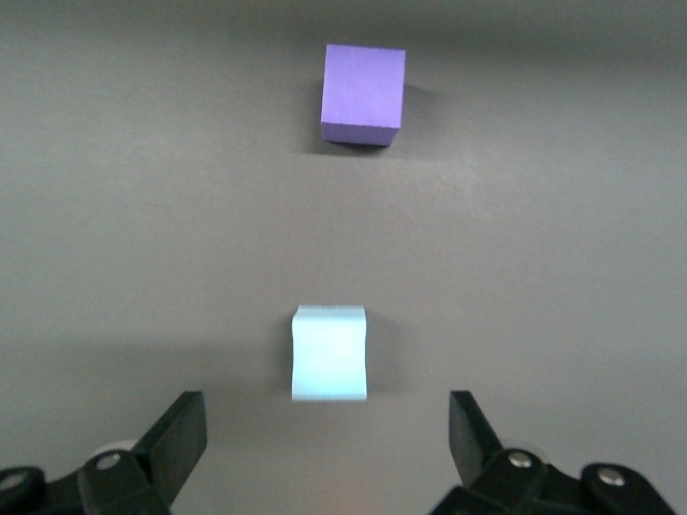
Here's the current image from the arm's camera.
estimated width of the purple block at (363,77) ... 6.1 cm
